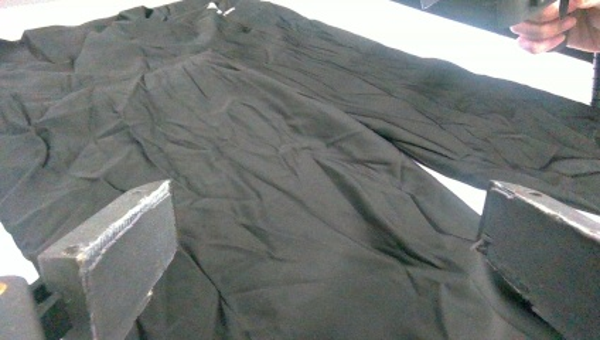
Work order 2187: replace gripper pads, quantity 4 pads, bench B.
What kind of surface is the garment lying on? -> A flat white surface
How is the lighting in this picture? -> It is bright, with the white areas looking washed out.
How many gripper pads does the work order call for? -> 4 pads
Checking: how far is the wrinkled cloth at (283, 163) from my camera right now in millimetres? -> approximately 206 millimetres
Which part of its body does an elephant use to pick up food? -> An elephant picks up food with its trunk.
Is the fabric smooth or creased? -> Creased
